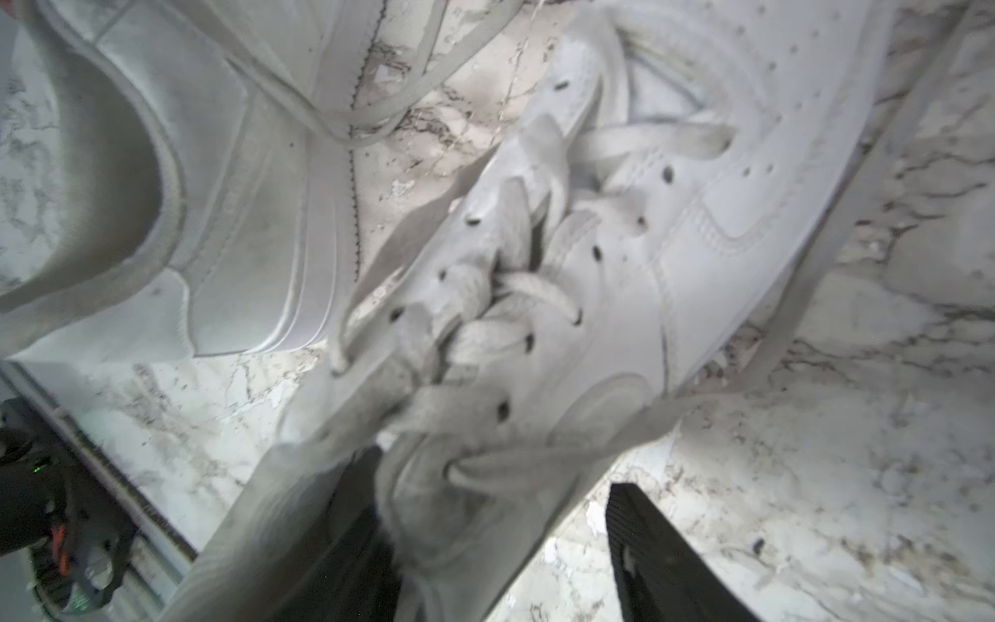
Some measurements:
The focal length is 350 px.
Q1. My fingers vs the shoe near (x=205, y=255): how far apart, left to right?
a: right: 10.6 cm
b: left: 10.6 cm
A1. b: left: 10.6 cm

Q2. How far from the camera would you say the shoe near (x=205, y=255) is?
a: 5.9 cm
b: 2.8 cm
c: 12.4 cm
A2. c: 12.4 cm

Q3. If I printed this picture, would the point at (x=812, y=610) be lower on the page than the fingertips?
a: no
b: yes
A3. b: yes

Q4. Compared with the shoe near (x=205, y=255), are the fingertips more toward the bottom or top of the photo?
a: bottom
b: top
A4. a: bottom

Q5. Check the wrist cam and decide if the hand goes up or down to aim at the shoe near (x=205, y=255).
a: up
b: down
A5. a: up

